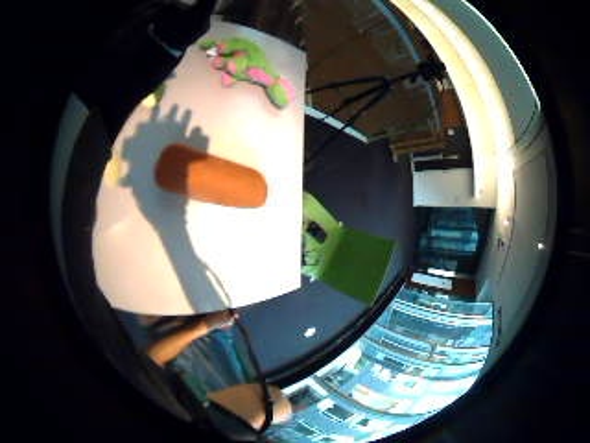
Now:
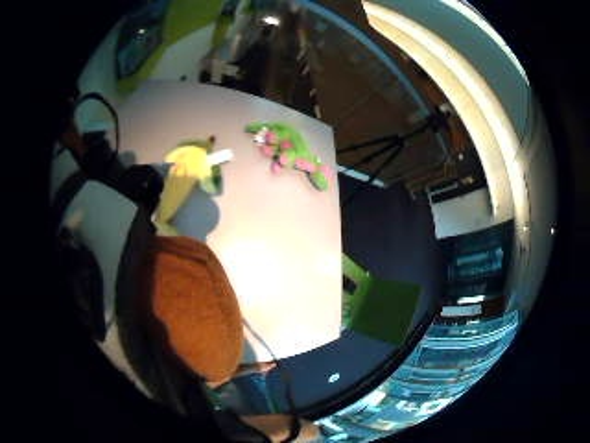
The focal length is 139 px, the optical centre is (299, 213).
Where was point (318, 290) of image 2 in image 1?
[269, 223]
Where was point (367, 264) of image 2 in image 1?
[340, 217]
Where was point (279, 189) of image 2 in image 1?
[226, 100]
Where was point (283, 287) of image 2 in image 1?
[222, 214]
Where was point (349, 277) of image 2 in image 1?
[318, 223]
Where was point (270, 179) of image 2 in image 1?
[216, 91]
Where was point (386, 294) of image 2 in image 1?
[356, 245]
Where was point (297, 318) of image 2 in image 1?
[243, 256]
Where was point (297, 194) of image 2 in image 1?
[249, 107]
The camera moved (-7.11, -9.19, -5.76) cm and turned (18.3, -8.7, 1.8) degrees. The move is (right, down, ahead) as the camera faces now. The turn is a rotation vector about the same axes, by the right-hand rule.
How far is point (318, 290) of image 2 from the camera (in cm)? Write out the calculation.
Match in image 1: (269, 223)
Lens distortion: too large to triangulate
Estimated depth ≈ 35.8 cm
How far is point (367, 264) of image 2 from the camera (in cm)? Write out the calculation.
Match in image 1: (340, 217)
Lens distortion: too large to triangulate
Estimated depth ≈ 152.6 cm
